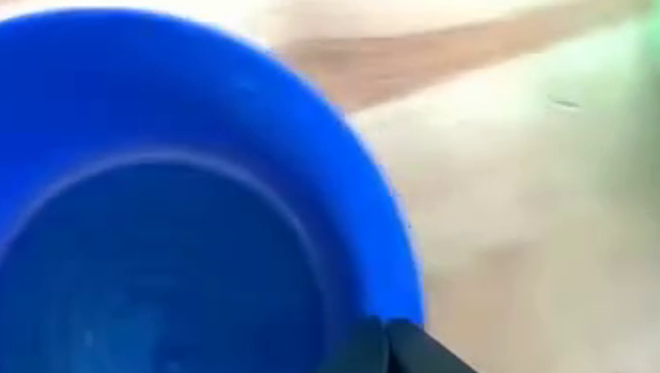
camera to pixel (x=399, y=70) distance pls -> Approximately 17.0 cm.
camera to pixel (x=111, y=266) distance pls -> Approximately 15.4 cm.
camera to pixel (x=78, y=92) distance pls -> Approximately 14.1 cm.
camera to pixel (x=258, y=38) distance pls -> Approximately 17.2 cm.
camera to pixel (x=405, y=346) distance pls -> Approximately 9.0 cm.
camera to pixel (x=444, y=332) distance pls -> Approximately 15.5 cm.
